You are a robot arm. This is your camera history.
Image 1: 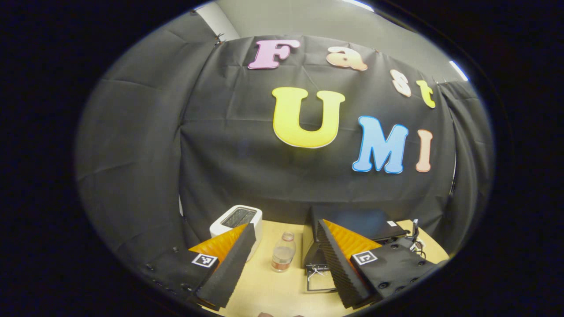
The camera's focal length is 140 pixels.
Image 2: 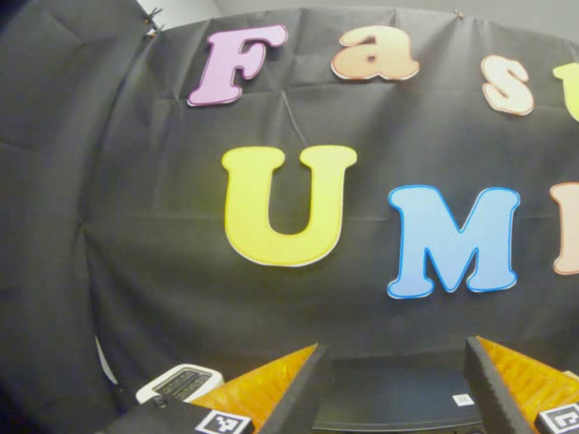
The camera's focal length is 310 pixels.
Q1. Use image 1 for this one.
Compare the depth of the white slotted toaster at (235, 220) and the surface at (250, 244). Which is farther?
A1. It would be the white slotted toaster at (235, 220).

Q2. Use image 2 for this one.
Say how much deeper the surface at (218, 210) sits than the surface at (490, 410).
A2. My estimate is 29.3 inches.

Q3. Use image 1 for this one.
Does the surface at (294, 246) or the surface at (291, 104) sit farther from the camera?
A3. The more distant is the surface at (291, 104).

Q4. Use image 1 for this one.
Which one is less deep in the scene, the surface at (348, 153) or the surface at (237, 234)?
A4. The surface at (237, 234) is closest.

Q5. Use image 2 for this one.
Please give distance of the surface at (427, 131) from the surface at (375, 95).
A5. roughly 7.6 inches

